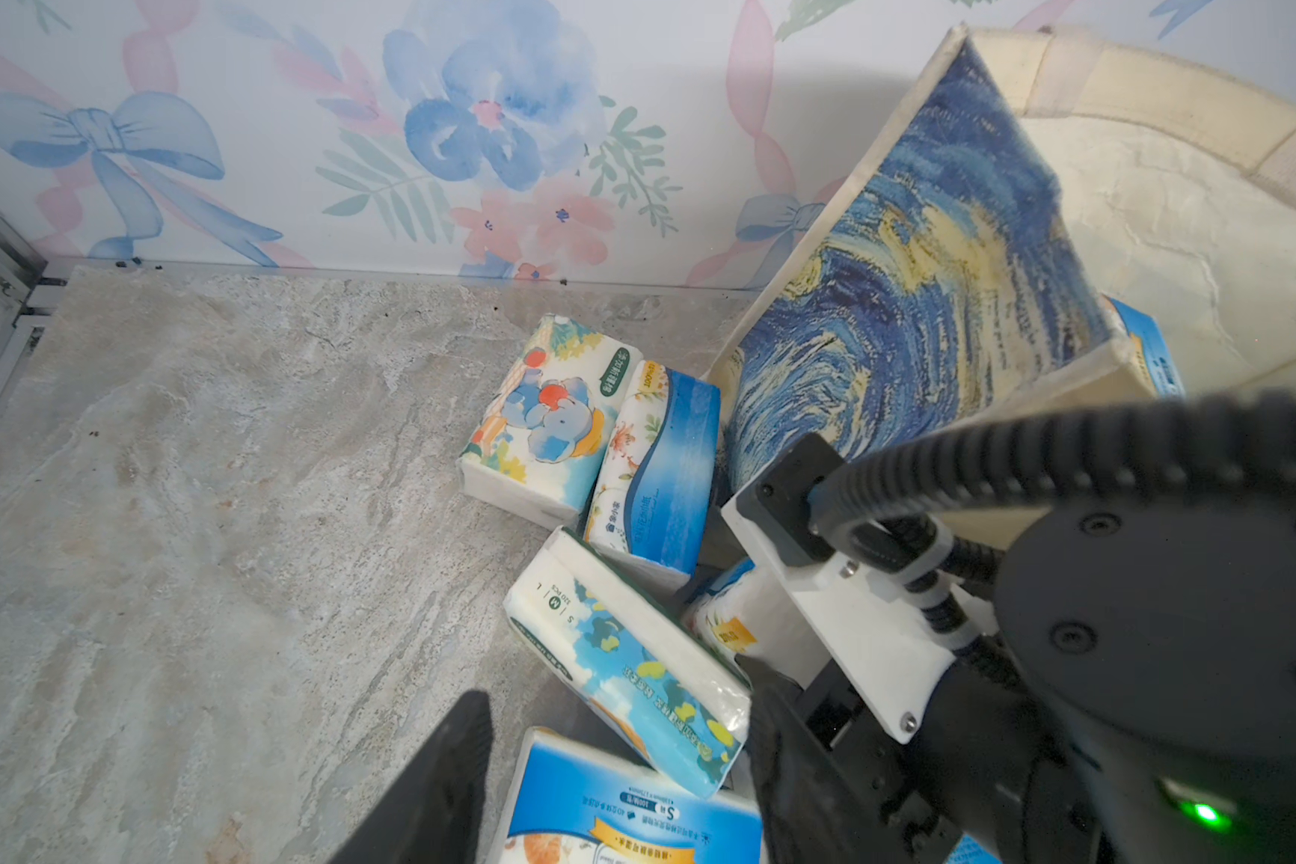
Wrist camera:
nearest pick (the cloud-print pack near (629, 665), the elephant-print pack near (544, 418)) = The cloud-print pack.
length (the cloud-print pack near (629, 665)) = 6 inches.
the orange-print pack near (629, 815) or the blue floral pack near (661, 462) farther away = The blue floral pack.
